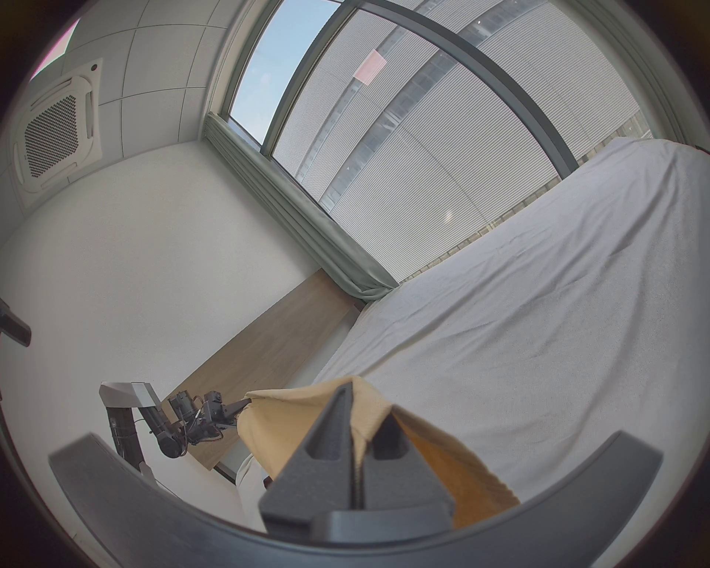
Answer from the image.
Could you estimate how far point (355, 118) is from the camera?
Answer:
99.2 cm
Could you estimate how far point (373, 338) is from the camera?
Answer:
90.7 cm
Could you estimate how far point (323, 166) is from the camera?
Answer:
126.6 cm
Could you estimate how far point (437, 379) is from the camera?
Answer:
41.0 cm
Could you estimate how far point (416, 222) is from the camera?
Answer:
116.9 cm
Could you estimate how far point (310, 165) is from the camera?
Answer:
130.7 cm
